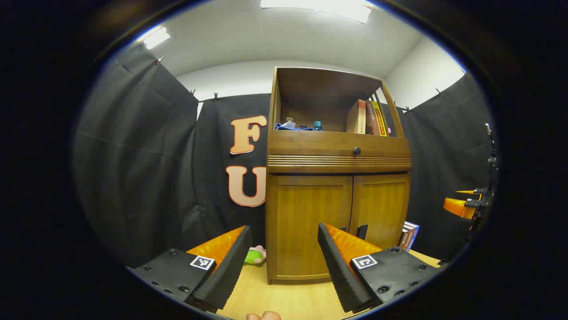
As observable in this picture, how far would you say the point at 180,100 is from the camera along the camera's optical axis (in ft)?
2.53

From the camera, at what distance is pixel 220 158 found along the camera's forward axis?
3.218 ft

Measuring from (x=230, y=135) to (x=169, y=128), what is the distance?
46.5 centimetres

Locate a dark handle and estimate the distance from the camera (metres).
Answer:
(362, 231), 0.361 metres

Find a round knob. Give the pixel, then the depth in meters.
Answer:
[356, 151], 0.416 meters

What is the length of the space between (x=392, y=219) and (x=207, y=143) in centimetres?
122.2

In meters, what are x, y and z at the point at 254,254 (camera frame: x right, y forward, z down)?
(-0.163, 0.628, 0.596)

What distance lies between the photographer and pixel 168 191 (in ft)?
2.04

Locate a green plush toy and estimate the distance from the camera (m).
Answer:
(255, 255), 0.624 m

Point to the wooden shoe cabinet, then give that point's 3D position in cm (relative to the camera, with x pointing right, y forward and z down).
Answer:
(337,160), at (17.2, 42.6, -0.5)

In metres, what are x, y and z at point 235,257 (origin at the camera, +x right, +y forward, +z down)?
(-0.038, 0.086, 0.088)

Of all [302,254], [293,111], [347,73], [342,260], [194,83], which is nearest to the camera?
[342,260]

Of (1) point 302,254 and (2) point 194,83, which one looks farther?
(2) point 194,83

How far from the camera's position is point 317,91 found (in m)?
0.76

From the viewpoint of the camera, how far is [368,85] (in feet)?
2.04

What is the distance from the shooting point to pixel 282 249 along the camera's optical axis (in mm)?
404

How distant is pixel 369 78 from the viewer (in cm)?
56.9

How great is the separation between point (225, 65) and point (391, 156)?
10.122 feet

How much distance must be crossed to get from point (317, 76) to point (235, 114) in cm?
71.8

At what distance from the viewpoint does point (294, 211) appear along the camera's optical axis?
0.42 m

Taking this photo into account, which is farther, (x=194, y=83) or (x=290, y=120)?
(x=194, y=83)
